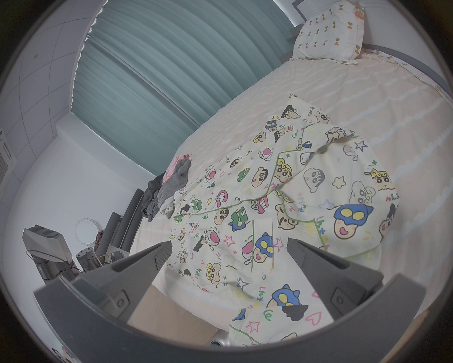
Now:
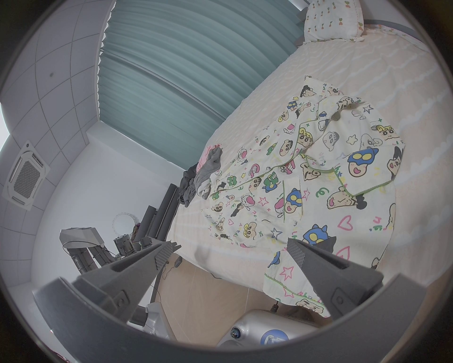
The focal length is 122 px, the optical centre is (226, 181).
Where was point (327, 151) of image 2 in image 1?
[308, 191]
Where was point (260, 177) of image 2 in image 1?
[227, 208]
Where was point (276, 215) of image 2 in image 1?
[243, 261]
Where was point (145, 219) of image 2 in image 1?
[108, 226]
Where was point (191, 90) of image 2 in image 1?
[168, 92]
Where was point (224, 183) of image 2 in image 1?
[188, 205]
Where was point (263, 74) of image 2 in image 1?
[244, 85]
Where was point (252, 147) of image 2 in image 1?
[222, 167]
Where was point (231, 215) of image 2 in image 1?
[194, 248]
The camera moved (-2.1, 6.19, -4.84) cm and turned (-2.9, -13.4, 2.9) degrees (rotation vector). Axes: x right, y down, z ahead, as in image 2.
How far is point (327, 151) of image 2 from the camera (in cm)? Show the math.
Match in image 1: (308, 191)
Lens distortion: too large to triangulate
Depth by eye: about 19.6 cm
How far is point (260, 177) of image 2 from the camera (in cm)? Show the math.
Match in image 1: (227, 208)
Lens distortion: small
Corrected for the turn = (227, 208) rotated by (2.9, 13.4, -2.9) degrees = (257, 201)
Shift in y = 201 - 177 = 24 px
Pixels from centre = 201 - 181 = 20 px
Depth = (focal length * move down - pixels from centre * move ahead) / shift = (122 * 6.19 - 20 * (-4.84)) / 24 = (755.18 - (-96.8)) / 24 = 851.98 / 24 = 35.5 cm
